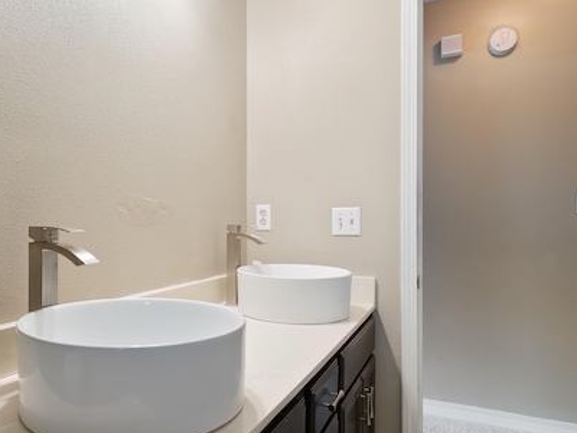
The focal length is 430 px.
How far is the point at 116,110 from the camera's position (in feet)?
3.69

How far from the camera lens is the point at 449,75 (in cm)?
264

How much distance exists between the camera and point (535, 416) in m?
2.47

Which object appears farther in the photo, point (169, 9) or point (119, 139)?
point (169, 9)

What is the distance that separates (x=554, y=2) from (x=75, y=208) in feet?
8.58

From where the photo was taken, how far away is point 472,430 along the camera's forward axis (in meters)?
2.41

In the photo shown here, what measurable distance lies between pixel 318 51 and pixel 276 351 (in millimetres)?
1245

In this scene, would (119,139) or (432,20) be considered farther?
(432,20)

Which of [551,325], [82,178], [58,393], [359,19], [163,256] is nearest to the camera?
[58,393]

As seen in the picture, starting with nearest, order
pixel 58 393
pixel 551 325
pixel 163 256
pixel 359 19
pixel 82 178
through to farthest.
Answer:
pixel 58 393
pixel 82 178
pixel 163 256
pixel 359 19
pixel 551 325

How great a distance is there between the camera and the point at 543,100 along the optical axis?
8.20 ft

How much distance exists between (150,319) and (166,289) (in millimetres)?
384

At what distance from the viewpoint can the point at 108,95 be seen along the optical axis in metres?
1.10

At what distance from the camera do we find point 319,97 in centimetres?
179

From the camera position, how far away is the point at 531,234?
8.19 feet

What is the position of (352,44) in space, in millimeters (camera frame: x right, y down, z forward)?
(233, -664, 1751)

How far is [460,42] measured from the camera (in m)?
2.61

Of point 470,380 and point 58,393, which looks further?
point 470,380

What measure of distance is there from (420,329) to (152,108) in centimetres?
125

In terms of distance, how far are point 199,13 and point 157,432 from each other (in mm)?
1400

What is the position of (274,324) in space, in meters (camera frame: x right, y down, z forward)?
(-0.05, 0.33, 1.32)

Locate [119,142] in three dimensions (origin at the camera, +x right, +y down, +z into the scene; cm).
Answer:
(-46, -20, 113)

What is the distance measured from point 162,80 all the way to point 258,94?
2.04 ft
